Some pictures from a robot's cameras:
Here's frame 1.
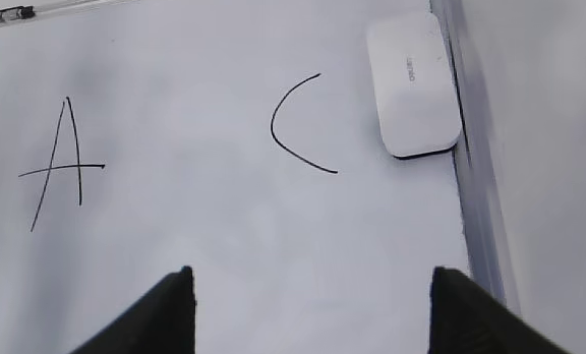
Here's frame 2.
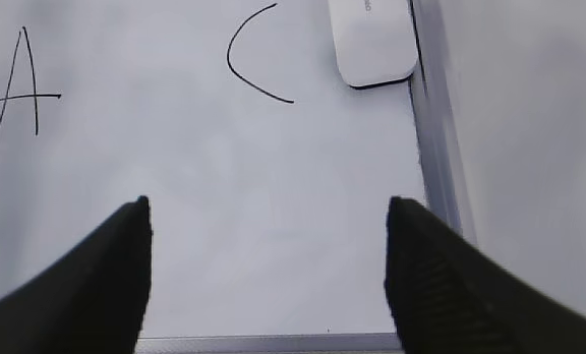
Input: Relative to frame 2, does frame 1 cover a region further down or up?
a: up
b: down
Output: a: up
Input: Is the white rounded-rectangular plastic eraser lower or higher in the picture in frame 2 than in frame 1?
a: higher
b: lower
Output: a: higher
